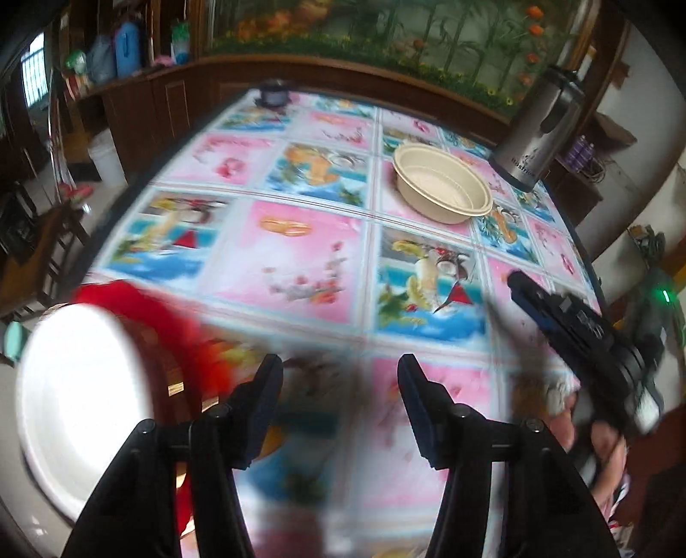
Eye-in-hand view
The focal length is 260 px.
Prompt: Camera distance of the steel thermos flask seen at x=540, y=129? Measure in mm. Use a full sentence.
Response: The distance between the lens and the steel thermos flask seen at x=540, y=129 is 322 mm.

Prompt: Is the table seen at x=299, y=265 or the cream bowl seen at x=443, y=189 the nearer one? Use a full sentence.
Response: The table seen at x=299, y=265 and the cream bowl seen at x=443, y=189 differ in depth, and the closer of them is the table.

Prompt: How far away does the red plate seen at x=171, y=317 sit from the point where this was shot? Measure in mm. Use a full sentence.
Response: The distance between the lens and the red plate seen at x=171, y=317 is 192 mm.

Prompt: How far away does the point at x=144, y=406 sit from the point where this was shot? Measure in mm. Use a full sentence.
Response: The distance from the camera to the point at x=144, y=406 is 99 mm.

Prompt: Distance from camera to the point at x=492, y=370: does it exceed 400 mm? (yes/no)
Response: No.

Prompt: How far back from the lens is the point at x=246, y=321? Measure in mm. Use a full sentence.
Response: The distance from the camera to the point at x=246, y=321 is 206 mm.

